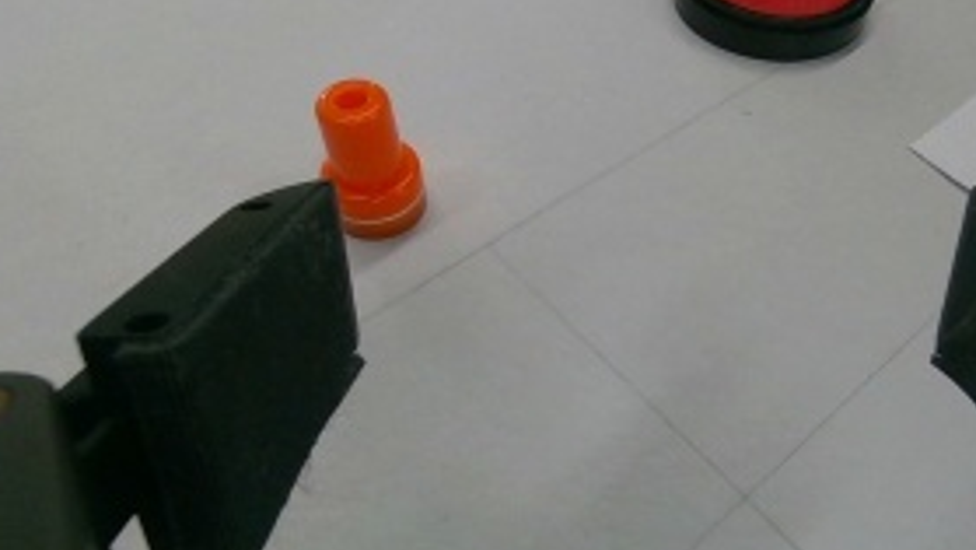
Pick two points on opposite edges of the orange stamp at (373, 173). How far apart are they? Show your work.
True size ≈ 4.0 cm
Edge pixels: (336, 86), (400, 234)
Size in the image = sqrt((400 - 336)^2 + (234 - 86)^2) = 161 px
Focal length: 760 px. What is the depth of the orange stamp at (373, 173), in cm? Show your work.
Distance from the camera = focal length * true size / size in the image = 760 * 4.0 / 161 = 18.9 cm
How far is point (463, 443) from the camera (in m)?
0.17
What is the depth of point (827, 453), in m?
0.17
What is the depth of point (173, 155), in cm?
21.6
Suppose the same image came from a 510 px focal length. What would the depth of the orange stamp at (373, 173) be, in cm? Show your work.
Distance from the camera = focal length * true size / size in the image = 510 * 4.0 / 161 = 12.7 cm
